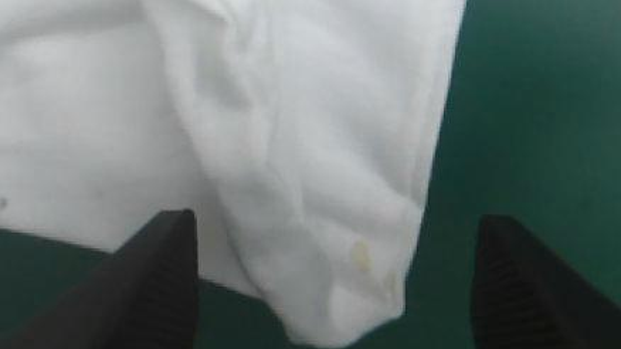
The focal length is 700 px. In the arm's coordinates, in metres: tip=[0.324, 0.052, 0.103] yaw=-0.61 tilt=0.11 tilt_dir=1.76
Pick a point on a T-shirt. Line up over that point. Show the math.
T-shirt: pixel (329, 284)
Going straight down, the gripper lands at: (341, 214)
Error right in the picture ≈ -0.002 m
Error up in the picture ≈ -0.013 m
Picture right, in the arm's axes = (cos(yaw), sin(yaw)) = (cos(-0.61), sin(-0.61)) = (0.820, -0.573)
Picture up, in the arm's axes = (-sin(yaw), cos(yaw)) = (0.573, 0.820)
Move = error right × picture right + error up × picture up = -0.002 × (0.820, -0.573) + (-0.013) × (0.573, 0.820) = (-0.009, -0.010) m
Goal = tip + move = (0.324, 0.052) + (-0.009, -0.010) = (0.315, 0.042) m
Distance to move = √((-0.009)² + (-0.010)²) = 0.013 m
Lined up before moving (within 0.02 m)? 0.013 < 0.02, so yes
